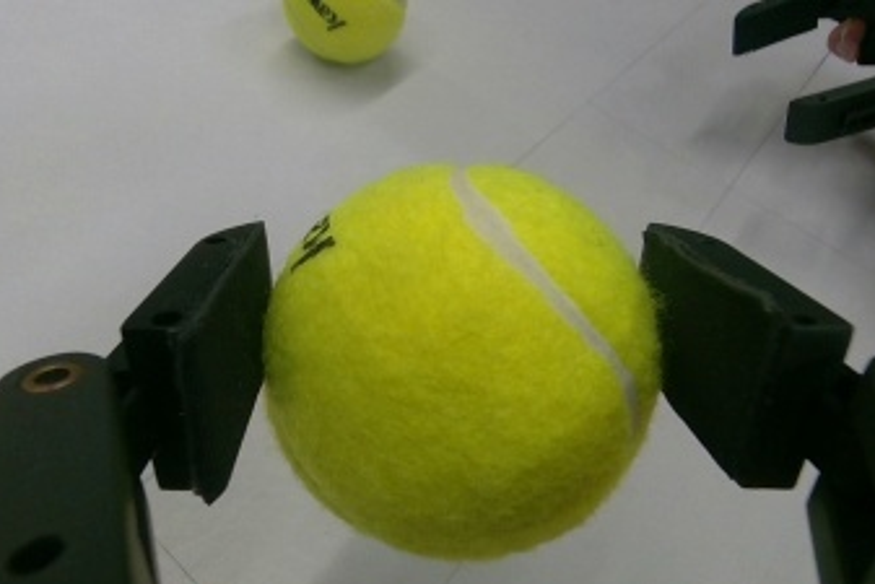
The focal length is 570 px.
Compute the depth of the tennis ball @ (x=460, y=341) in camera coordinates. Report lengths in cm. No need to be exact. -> 7
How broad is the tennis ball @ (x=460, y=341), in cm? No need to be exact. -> 6
